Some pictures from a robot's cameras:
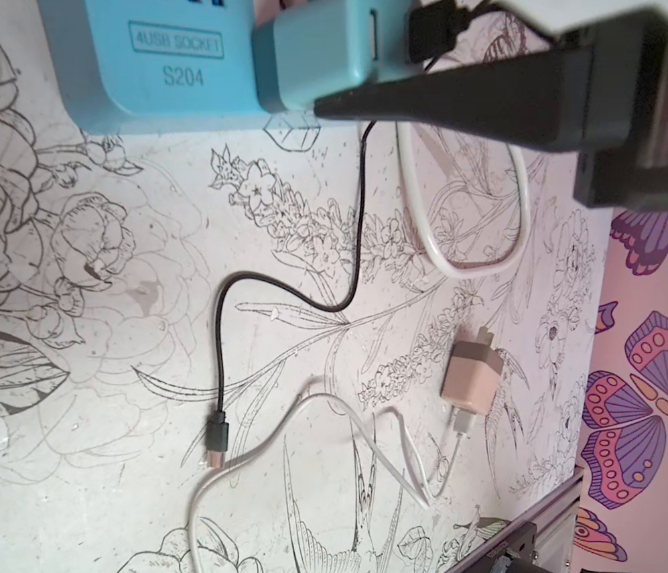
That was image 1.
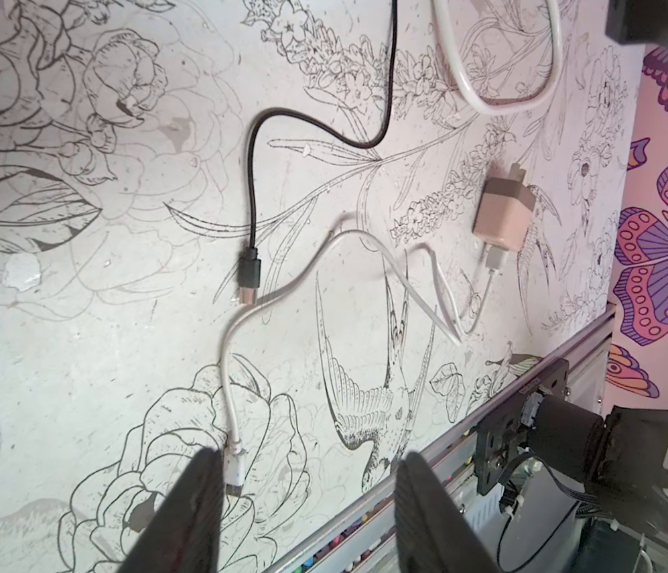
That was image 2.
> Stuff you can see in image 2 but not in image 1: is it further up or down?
Down
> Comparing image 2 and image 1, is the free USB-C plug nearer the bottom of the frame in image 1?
Yes
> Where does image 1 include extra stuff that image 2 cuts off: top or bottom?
Top
